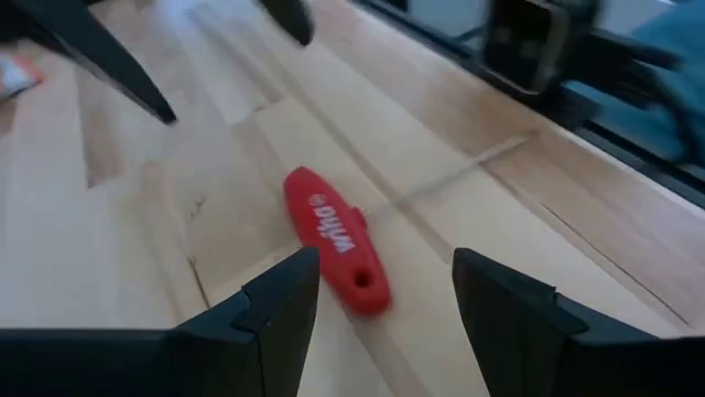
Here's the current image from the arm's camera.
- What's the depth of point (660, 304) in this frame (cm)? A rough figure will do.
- 12 centimeters.
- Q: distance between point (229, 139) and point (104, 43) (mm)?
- 112 millimeters.
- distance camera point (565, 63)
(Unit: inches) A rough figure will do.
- 7 inches.
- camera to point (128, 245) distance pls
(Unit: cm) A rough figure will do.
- 17 centimeters.
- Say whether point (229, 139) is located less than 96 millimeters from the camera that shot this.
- Nope.
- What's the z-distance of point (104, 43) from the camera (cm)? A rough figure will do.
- 10 centimeters.
